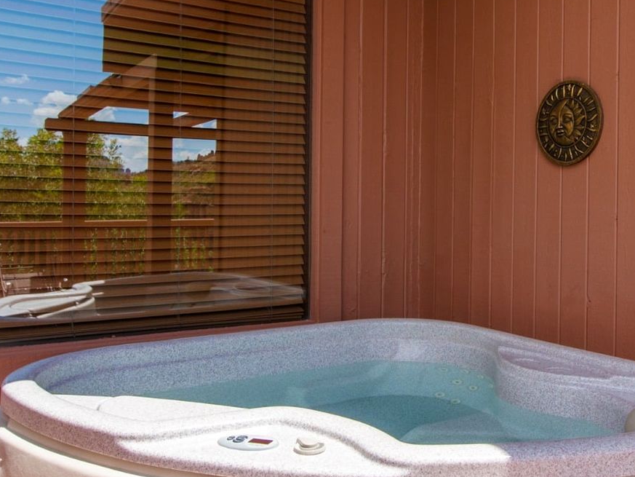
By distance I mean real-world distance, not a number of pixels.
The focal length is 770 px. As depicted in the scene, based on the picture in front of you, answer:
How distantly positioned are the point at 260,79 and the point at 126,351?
4.08ft

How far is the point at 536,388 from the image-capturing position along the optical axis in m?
2.04

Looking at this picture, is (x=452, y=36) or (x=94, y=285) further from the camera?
(x=452, y=36)

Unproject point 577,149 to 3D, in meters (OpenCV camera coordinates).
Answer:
(0.86, -0.29, 2.47)

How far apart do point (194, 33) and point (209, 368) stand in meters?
1.22

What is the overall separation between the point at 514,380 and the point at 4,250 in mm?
1606

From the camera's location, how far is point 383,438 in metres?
1.28

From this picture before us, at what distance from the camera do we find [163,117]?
277cm

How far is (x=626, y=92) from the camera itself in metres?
2.31

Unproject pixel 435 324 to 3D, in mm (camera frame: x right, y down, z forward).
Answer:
(415, 302, 2636)

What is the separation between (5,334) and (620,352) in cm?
192

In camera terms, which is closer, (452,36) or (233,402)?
(233,402)

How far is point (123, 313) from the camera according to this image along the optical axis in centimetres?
268

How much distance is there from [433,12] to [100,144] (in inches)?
59.5

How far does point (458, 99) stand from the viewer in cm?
310

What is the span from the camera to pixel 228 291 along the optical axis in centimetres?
290

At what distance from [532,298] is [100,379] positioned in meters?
1.47

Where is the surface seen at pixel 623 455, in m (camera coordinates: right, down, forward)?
(0.51, 0.36, 1.21)

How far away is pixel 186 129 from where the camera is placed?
2.82 meters

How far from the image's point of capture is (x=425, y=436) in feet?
6.92
